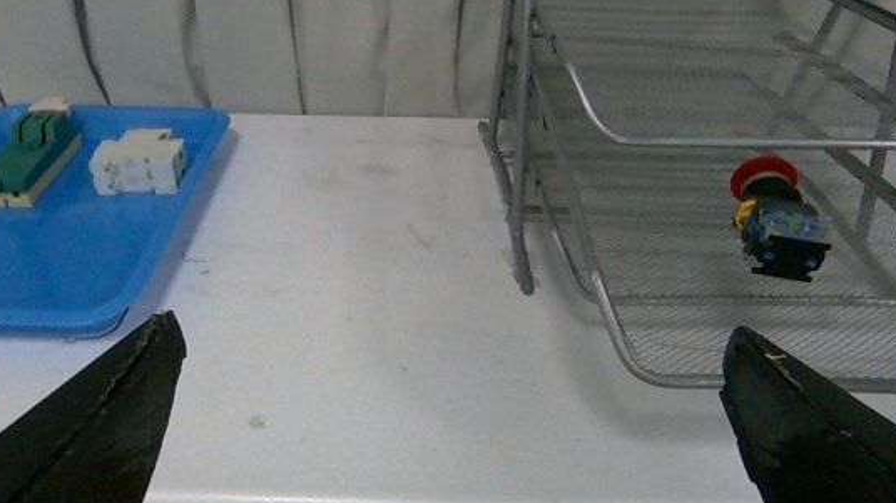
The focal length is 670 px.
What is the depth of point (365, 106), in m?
0.74
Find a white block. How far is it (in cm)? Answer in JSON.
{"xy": [136, 162], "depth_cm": 59.2}
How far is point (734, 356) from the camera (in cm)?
9.7
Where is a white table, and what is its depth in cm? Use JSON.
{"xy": [351, 323], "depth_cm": 46.7}
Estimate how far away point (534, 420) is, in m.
0.40
